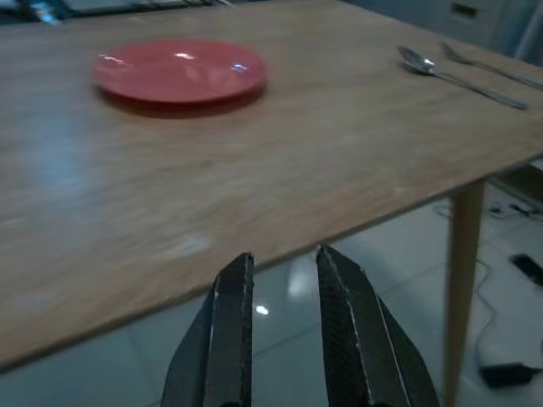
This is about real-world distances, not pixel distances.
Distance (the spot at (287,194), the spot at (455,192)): 14.0 centimeters
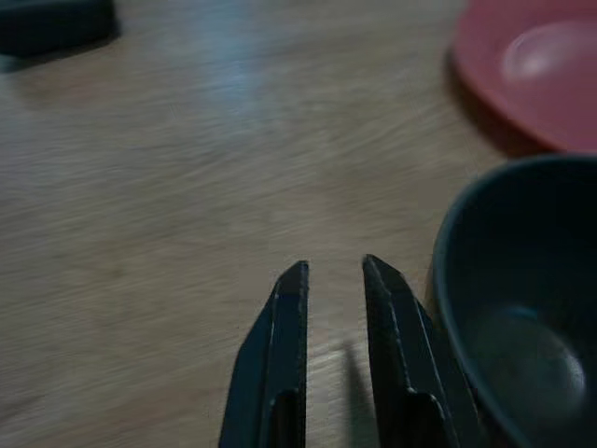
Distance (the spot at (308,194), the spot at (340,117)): 6.0 centimeters
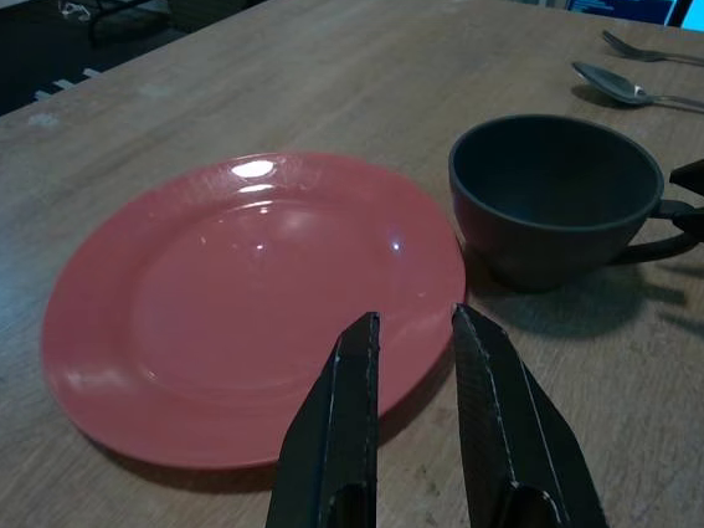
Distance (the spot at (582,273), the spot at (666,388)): 6.3 centimeters
